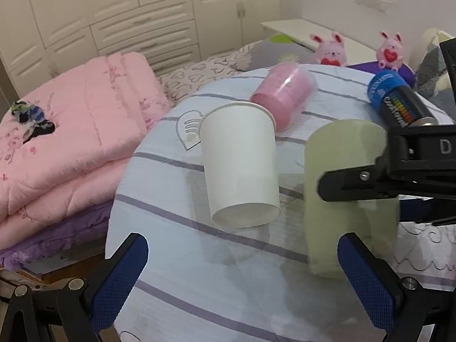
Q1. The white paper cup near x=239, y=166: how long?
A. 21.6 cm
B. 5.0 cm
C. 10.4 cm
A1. C

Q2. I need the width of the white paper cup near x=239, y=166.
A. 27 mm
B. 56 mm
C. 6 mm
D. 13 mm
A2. B

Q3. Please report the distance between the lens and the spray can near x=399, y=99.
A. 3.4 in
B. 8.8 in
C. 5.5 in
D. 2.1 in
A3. B

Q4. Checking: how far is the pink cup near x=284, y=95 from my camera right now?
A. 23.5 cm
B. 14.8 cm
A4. A

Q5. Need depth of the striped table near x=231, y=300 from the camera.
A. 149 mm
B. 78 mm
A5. A

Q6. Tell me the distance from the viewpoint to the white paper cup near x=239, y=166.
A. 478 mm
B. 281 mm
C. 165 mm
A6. C

